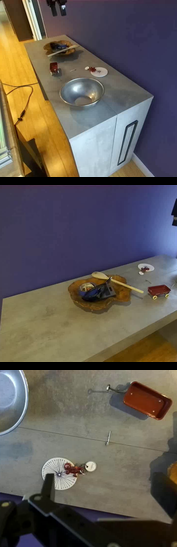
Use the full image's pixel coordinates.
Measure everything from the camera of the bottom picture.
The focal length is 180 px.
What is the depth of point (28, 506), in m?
0.113
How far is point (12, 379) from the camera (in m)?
0.442
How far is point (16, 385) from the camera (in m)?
0.445
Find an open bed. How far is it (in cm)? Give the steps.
Location: (148, 400)
Opposite edges: (126, 391), (167, 411)
Size in the image = √((167 - 126)² + (411 - 391)²) = 46 px
Physical size ≈ 9.9 cm
Distance = focal length × physical size / size in the image = 180 × 9.9 / 46 = 38.7 cm
